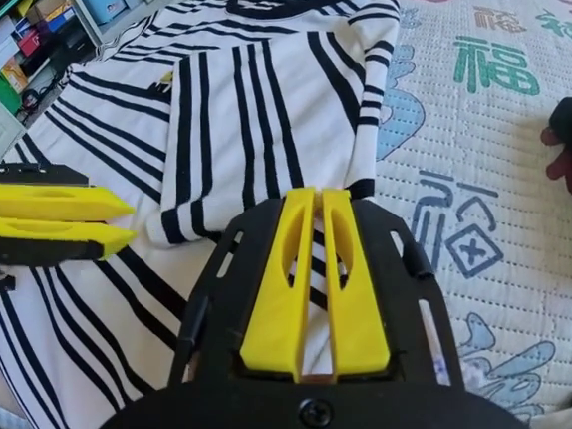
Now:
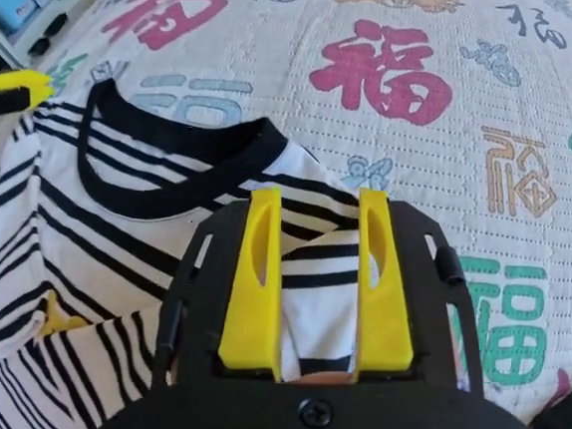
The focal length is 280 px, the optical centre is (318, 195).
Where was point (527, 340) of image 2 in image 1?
[520, 75]
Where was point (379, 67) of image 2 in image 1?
out of view
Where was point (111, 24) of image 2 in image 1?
out of view
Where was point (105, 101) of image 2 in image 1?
out of view
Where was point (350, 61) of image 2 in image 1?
out of view
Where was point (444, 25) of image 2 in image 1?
out of view
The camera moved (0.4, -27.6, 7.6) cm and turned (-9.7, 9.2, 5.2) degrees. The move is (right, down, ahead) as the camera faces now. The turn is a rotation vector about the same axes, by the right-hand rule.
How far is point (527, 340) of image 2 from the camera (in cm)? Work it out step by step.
In image 1: (520, 75)
Lens distortion: too large to triangulate
Estimated depth: about 14.9 cm
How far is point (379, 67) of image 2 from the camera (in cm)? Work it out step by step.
In image 1: out of view, so can't triangulate
Estimated depth: about 23.5 cm
